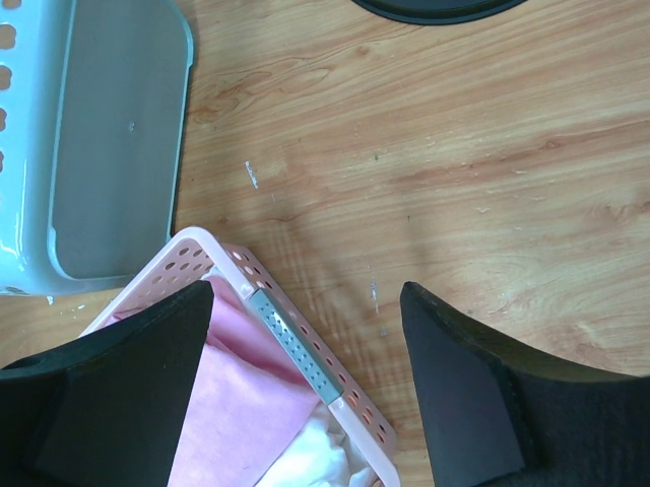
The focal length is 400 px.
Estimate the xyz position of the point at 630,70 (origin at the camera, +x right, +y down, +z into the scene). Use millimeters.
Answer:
(208, -115, 264)

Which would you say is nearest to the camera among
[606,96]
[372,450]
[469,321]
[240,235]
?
[469,321]

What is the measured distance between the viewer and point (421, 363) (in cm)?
12.2

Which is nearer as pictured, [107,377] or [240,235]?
[107,377]

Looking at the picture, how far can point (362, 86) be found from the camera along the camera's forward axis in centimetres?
31.7

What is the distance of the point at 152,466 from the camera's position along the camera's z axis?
100mm

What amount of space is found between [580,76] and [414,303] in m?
0.247

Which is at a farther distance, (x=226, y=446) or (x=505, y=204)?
(x=505, y=204)

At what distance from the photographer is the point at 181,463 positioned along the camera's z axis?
25.5 cm

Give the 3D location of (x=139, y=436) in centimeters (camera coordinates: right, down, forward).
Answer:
(-4.3, 4.6, 9.2)

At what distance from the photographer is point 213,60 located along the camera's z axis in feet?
1.174

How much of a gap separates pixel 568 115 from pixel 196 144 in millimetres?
299

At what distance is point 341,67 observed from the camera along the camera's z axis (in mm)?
323

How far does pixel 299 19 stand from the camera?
1.100ft

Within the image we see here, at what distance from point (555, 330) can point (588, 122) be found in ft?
0.477

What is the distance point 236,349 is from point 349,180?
0.509ft

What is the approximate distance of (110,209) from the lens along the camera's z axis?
0.273m
